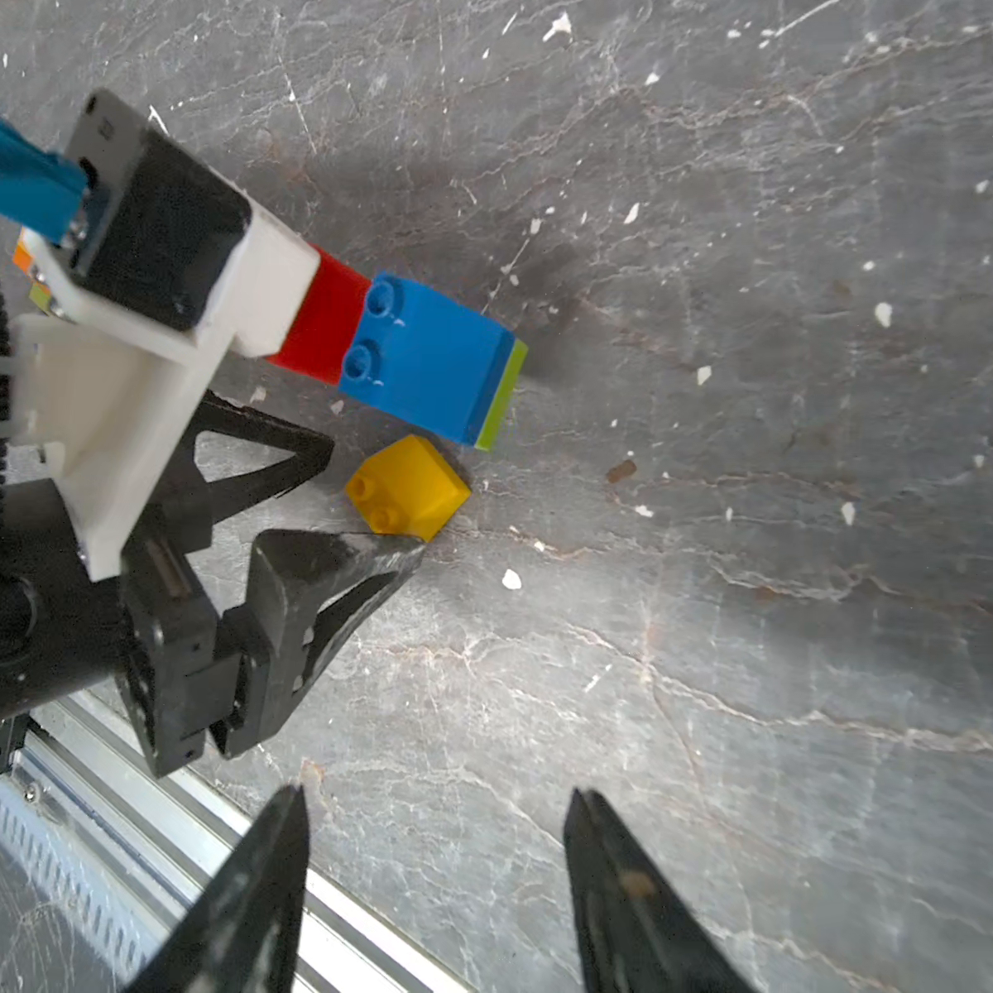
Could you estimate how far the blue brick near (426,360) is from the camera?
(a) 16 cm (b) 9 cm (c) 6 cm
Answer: a
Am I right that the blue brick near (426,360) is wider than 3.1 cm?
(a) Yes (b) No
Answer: a
